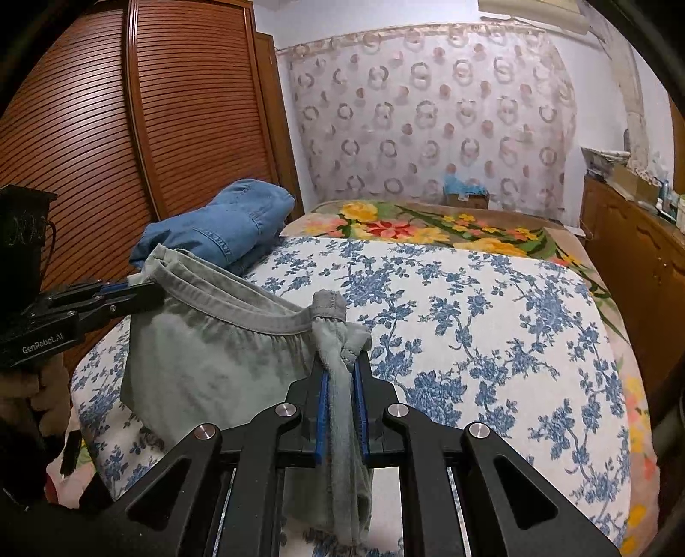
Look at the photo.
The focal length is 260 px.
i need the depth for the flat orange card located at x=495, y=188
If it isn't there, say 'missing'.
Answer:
missing
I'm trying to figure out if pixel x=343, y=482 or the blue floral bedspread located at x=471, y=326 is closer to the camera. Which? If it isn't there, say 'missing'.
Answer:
pixel x=343, y=482
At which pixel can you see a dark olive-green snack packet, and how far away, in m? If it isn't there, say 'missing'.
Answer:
missing
